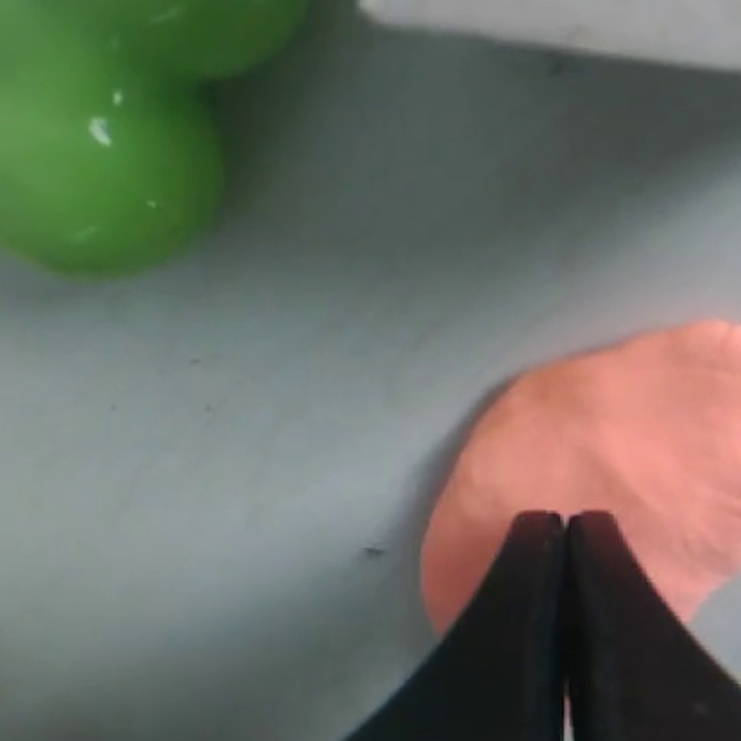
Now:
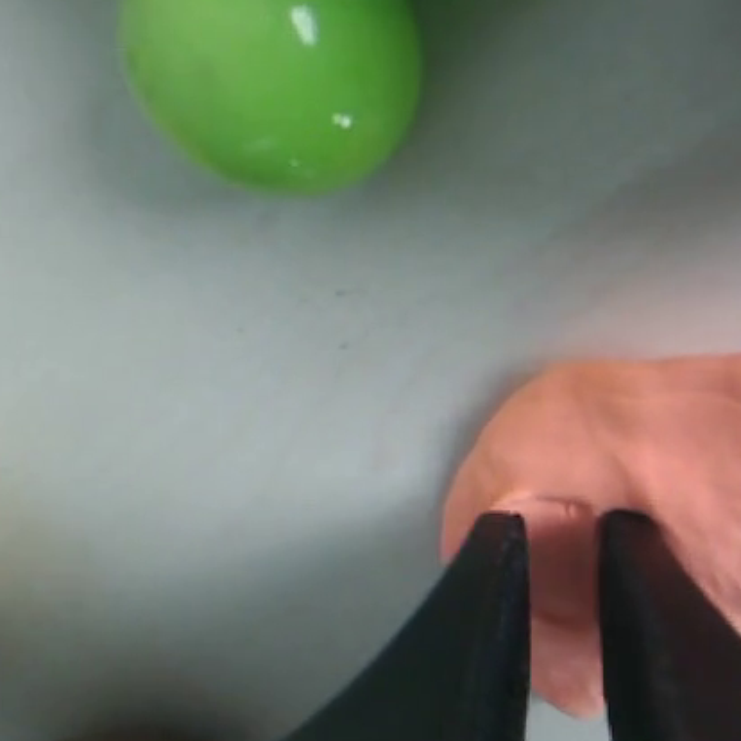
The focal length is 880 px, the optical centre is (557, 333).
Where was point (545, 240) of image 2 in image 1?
[365, 280]
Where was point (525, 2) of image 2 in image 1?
[304, 84]
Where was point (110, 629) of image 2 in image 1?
[47, 702]
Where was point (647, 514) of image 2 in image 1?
moved
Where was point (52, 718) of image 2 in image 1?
out of view
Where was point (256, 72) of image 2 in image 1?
[66, 177]
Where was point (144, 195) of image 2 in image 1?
[8, 298]
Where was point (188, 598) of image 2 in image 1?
[113, 660]
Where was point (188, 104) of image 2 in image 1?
[13, 213]
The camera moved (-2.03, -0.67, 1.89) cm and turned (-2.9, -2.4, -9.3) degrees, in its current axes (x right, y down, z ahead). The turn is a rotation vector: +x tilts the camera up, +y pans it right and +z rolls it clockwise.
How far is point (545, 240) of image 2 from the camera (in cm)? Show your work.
In image 1: (365, 280)
Lens distortion: small
Corrected for the turn = (365, 280) rotated by (2.9, 2.4, 9.3) degrees = (417, 209)
Shift in x = 417 - 545 = -128 px
Pixels from centre = 417 - 557 = -140 px
Depth = (focal length * move right - pixels from centre * move ahead) / shift = (880 * (-2.03) - (-140) * 1.89) / (-128) = (-1786.4 - (-264.6)) / (-128) = -1521.8 / (-128) = 11.9 cm
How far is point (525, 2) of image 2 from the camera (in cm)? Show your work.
In image 1: (304, 84)
Lens distortion: small
Corrected for the turn = (304, 84) rotated by (2.9, 2.4, 9.3) degrees = (387, 3)
Shift in x = 387 - 525 = -138 px
Pixels from centre = 387 - 557 = -170 px
Depth = (focal length * move right - pixels from centre * move ahead) / shift = (880 * (-2.03) - (-170) * 1.89) / (-138) = (-1786.4 - (-321.3)) / (-138) = -1465.1 / (-138) = 10.6 cm
